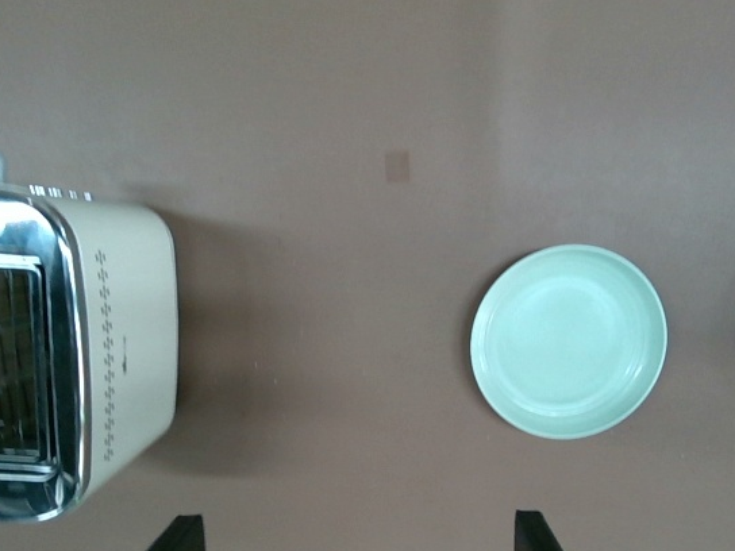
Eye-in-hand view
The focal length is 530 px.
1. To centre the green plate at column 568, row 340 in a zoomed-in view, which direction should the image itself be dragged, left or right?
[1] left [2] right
[1]
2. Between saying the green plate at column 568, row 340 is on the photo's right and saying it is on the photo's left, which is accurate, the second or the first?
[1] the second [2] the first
[2]
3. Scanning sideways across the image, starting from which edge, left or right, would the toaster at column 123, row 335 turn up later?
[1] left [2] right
[2]
